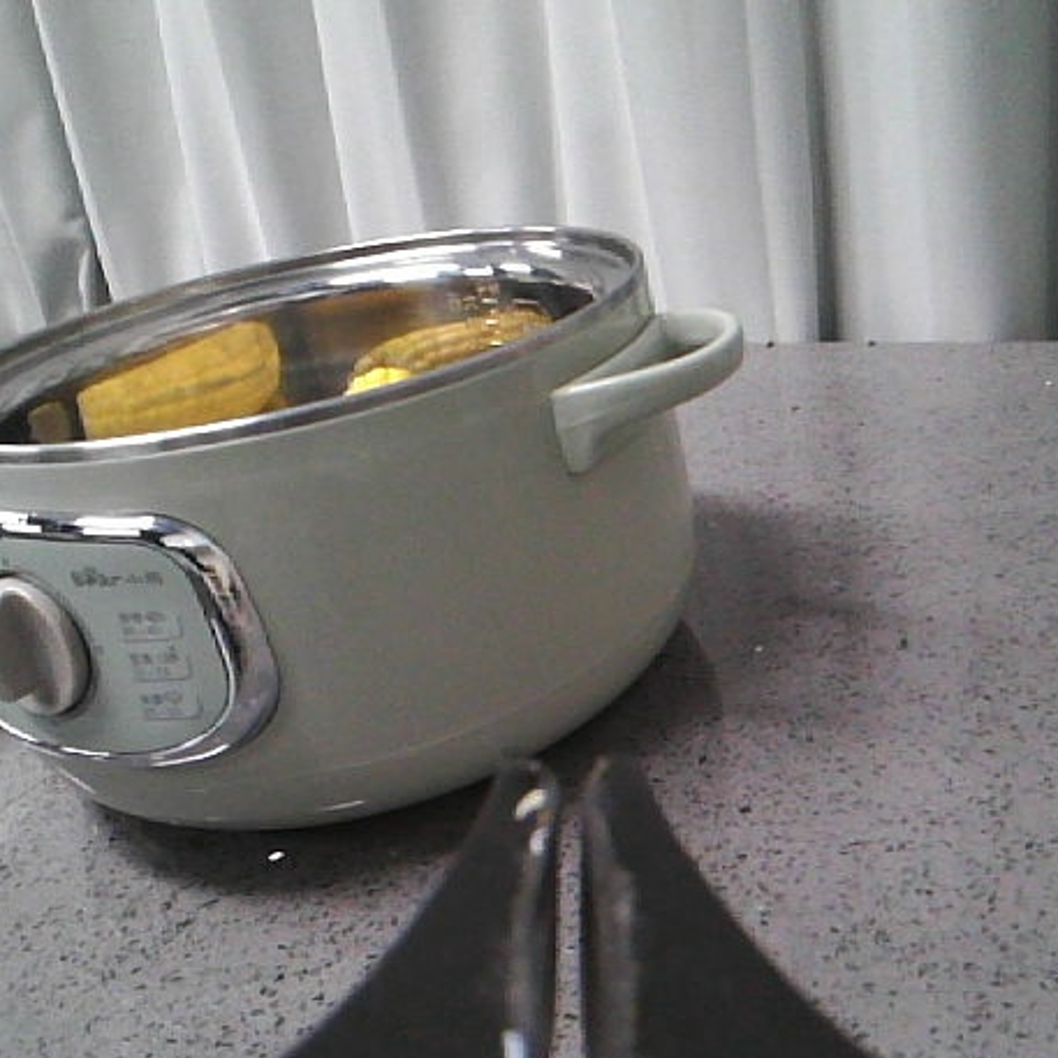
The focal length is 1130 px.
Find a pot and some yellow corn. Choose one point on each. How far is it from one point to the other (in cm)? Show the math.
Pot: pixel (320, 603), depth: about 29.6 cm
Yellow corn: pixel (223, 376), depth: about 46.5 cm
Gap across the image: about 11.2 cm
Depth gap = 46.5 - 29.6 = 16.9 cm
Distance = sqrt(gap across the image^2 + depth gap^2) = sqrt(11.2^2 + 16.9^2) = 20.3 cm
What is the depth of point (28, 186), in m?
1.008
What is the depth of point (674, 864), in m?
0.090
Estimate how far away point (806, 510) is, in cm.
50.6
